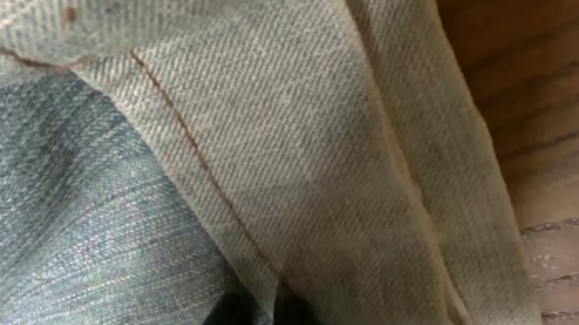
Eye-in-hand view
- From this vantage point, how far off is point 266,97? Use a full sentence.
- Looking through the camera, point 266,97 is about 3.1 in away.
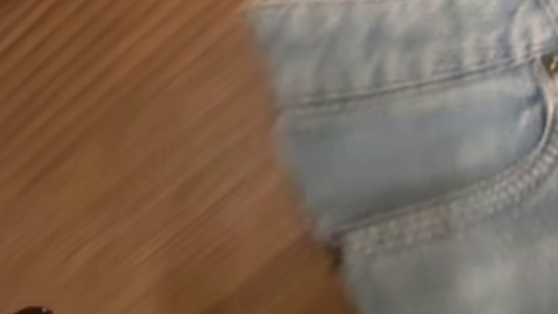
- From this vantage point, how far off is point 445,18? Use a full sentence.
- Looking through the camera, point 445,18 is about 9.5 in away.
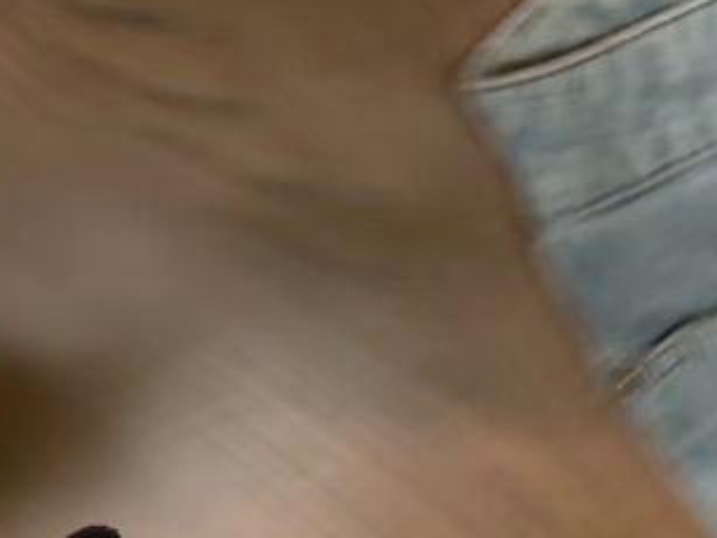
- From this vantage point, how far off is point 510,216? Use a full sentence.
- Looking through the camera, point 510,216 is about 9.0 in away.
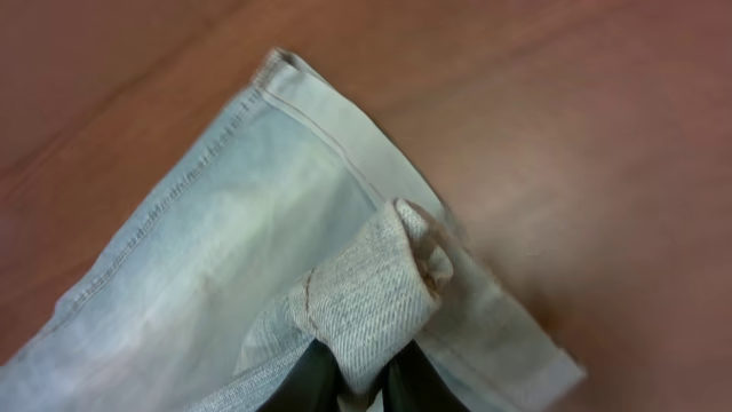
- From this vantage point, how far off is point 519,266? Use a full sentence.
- Looking through the camera, point 519,266 is about 8.2 in away.
